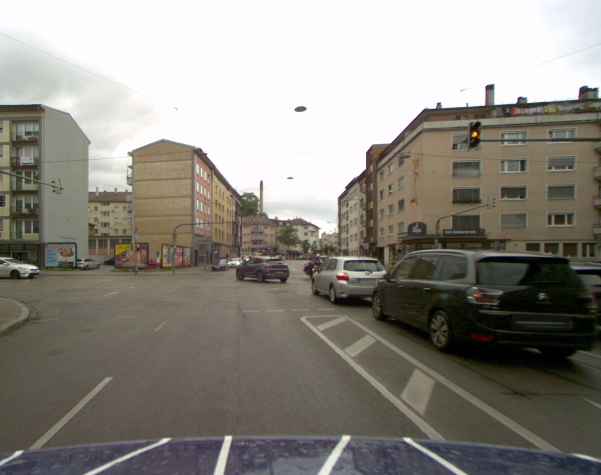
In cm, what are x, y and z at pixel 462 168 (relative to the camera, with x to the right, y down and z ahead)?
(1612, -698, 4149)

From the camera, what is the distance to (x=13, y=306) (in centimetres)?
1045

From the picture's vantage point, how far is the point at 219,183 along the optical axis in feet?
224

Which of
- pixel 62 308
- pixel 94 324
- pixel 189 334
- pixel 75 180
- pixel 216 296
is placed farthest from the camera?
pixel 75 180

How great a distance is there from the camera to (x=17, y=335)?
7.03 meters

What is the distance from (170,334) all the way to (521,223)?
42179 mm

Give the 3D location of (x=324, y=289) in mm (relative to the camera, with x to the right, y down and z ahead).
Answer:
(647, 1797, 12183)

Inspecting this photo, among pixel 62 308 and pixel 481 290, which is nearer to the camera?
pixel 481 290

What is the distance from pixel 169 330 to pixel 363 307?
6066mm

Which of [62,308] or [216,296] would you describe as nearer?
[62,308]

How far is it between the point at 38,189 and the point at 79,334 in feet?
121

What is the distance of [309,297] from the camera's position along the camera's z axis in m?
13.5

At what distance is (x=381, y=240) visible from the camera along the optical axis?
56043 mm

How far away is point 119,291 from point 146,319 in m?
7.39

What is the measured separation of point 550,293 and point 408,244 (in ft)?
137

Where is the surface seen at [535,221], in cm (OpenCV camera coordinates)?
(2286, -138, 4137)

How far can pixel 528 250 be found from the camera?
41.3 m

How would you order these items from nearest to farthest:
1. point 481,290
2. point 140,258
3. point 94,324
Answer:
point 481,290
point 94,324
point 140,258

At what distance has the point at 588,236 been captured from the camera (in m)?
41.7

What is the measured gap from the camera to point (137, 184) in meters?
51.5

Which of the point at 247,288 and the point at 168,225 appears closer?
the point at 247,288

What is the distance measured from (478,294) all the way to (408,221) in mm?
40879

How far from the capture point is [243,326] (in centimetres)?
805
